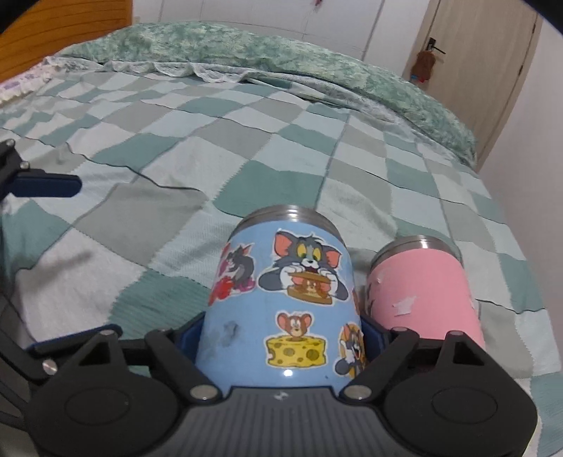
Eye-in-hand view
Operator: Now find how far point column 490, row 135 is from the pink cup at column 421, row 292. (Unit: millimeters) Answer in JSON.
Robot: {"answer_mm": 2307}
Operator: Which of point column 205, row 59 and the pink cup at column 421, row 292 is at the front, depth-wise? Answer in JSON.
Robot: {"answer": "pink cup at column 421, row 292"}
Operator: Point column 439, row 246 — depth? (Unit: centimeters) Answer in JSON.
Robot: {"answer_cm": 16.4}
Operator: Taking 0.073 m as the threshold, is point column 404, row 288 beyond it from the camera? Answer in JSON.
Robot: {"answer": true}
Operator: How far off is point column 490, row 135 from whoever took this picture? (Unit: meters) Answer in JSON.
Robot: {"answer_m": 1.467}
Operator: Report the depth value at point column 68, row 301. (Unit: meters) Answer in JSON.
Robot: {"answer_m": 0.141}
